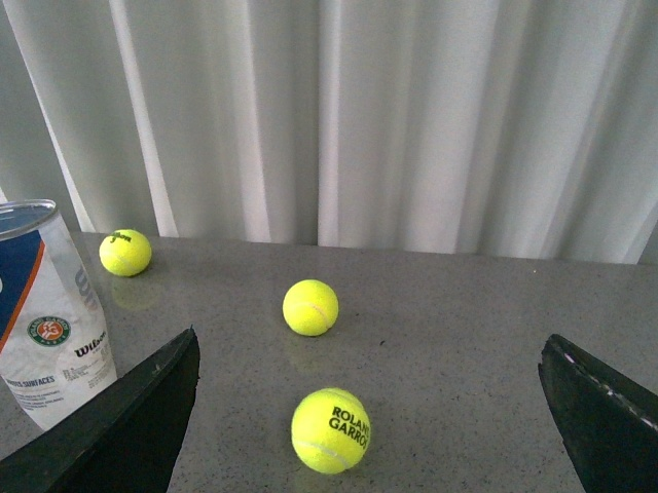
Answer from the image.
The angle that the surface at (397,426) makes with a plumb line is 90 deg.
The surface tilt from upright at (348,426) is 50 deg.
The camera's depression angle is 29 deg.
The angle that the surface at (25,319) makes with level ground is 82 deg.
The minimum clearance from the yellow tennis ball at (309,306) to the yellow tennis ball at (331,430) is 12 centimetres.
